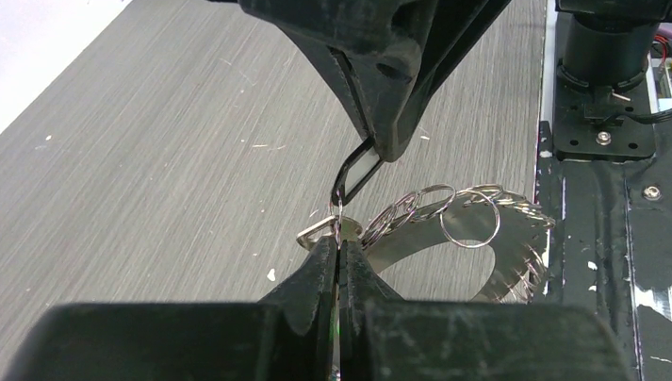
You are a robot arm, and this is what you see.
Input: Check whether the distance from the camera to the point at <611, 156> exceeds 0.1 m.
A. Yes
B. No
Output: A
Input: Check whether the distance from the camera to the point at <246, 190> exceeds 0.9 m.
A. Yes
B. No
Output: B
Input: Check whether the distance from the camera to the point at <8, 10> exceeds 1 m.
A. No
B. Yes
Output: A
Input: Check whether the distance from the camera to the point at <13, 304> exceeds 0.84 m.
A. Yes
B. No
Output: B
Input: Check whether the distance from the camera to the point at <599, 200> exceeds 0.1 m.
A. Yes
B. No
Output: A
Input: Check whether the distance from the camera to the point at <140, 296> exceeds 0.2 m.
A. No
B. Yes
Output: B
